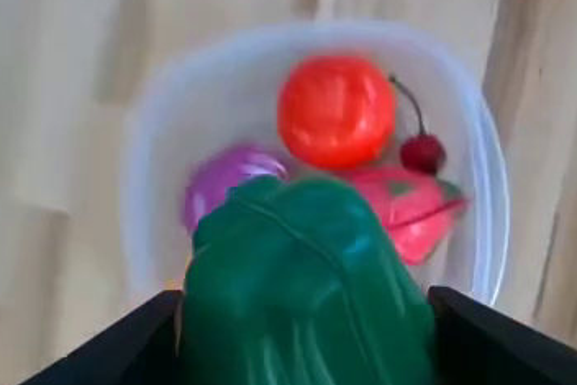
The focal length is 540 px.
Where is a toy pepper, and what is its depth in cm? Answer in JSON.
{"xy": [307, 382], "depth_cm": 8.3}
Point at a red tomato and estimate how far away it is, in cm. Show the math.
Position in the image: (336, 115)
Endpoints: (279, 112), (395, 112)
Size in pixels = 395 - 279 = 116 px
True size: about 5.0 cm
Distance from the camera = focal length * true size / size in pixels = 540 * 5.0 / 116 = 23.3 cm
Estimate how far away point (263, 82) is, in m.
0.29
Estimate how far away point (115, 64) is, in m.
0.32
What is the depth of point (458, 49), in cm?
25.8
